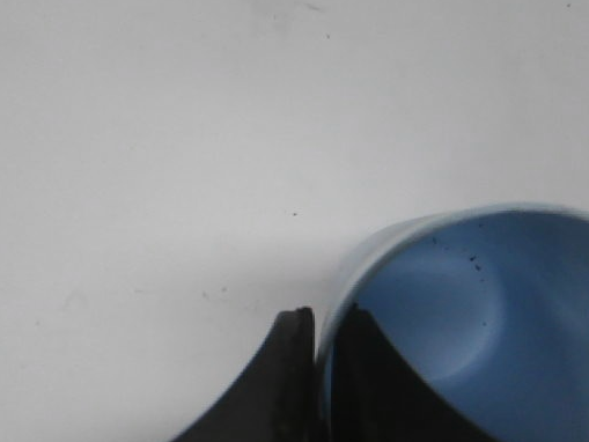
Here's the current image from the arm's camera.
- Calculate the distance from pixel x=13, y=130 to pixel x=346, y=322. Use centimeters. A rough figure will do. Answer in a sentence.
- As the crow flies, pixel x=13, y=130 to pixel x=346, y=322 is 15 cm.
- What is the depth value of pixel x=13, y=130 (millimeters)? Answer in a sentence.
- From where the picture was taken, pixel x=13, y=130 is about 204 mm away.
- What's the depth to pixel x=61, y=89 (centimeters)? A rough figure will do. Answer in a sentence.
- From the lens, pixel x=61, y=89 is about 21 cm away.
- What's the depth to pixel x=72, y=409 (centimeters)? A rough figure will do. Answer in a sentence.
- From where the picture was taken, pixel x=72, y=409 is about 19 cm away.
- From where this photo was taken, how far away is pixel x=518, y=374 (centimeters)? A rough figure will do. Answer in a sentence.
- From where the picture was taken, pixel x=518, y=374 is about 17 cm away.
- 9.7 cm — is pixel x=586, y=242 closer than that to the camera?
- no
